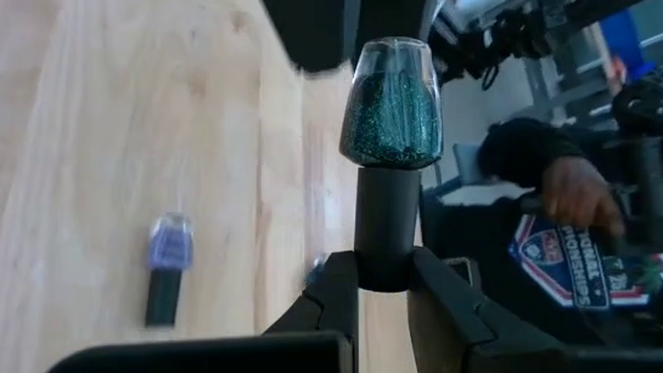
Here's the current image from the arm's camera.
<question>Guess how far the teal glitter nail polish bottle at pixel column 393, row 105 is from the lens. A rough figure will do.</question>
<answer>92mm</answer>
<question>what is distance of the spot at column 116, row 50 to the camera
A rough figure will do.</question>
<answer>245mm</answer>
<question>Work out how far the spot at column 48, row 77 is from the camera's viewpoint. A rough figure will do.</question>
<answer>213mm</answer>
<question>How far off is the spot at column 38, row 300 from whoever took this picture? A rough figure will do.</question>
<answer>182mm</answer>
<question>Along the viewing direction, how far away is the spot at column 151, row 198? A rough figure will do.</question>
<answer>234mm</answer>
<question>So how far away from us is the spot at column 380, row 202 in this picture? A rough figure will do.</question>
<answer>95mm</answer>
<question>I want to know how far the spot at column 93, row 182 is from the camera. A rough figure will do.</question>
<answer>214mm</answer>
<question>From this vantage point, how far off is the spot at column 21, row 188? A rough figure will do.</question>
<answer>190mm</answer>
